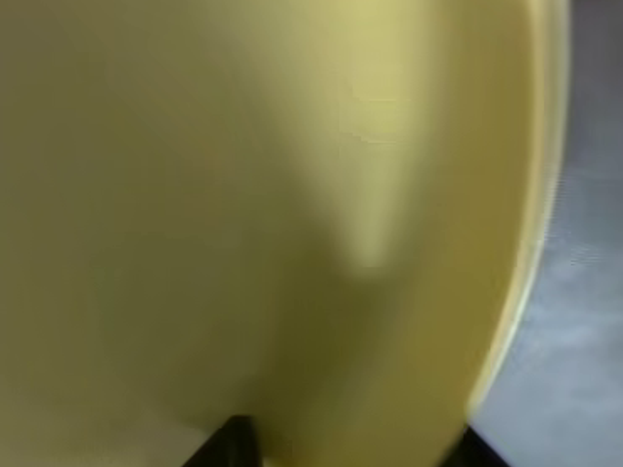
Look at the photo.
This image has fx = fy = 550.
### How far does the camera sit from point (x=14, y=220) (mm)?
85

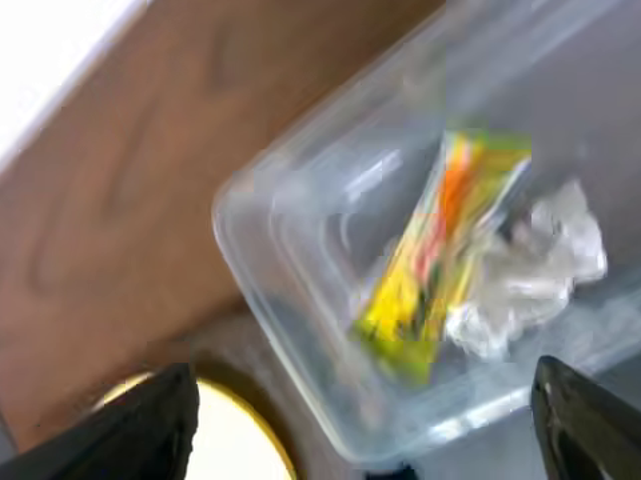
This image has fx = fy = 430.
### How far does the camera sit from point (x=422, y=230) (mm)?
215

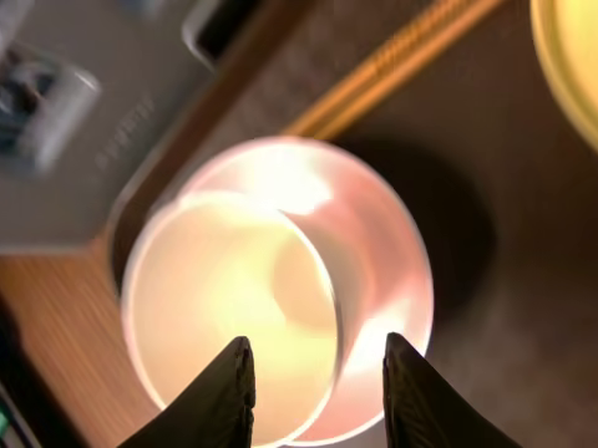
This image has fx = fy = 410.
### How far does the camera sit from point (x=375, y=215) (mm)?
150

